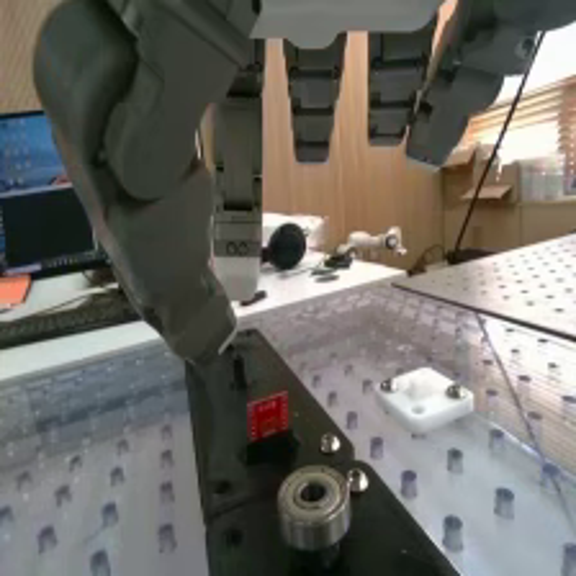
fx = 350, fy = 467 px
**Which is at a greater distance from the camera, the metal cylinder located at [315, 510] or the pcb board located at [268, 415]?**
pcb board

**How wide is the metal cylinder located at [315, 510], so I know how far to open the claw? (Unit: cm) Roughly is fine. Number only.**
2

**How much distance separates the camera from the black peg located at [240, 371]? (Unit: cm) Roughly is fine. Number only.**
23

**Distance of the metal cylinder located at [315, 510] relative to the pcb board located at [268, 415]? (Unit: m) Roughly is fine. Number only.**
0.06

